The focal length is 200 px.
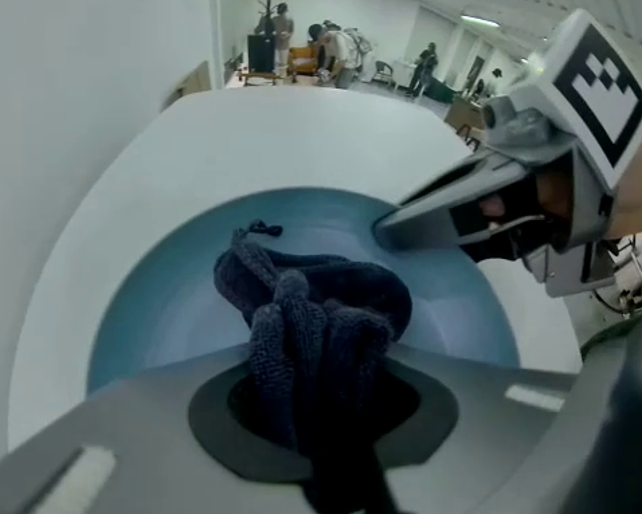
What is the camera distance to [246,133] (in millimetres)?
258

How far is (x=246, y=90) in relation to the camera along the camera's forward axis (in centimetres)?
34.9

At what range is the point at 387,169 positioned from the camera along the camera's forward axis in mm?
245

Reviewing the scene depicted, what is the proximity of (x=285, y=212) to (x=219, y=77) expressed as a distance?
5.212 feet

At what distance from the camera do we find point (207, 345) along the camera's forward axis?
11.3 centimetres

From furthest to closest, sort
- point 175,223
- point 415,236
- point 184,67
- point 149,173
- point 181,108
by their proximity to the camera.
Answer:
1. point 184,67
2. point 181,108
3. point 149,173
4. point 175,223
5. point 415,236

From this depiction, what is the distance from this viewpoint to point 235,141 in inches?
9.68

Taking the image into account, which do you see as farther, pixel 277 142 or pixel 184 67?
pixel 184 67

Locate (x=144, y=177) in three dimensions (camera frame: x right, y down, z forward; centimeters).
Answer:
(-22.4, -9.5, 19.5)

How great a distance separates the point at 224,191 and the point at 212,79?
4.634ft

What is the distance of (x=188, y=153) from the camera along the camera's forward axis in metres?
0.225

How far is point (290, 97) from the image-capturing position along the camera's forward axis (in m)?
0.342

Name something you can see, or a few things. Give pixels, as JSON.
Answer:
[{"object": "cloth", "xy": [316, 328]}]

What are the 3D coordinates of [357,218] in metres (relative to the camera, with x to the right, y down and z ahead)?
(0.029, -0.030, 0.154)

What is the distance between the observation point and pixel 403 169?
0.249m

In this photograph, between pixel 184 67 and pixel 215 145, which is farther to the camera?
pixel 184 67

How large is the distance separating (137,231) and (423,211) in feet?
0.823

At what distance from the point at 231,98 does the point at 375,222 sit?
0.411 meters
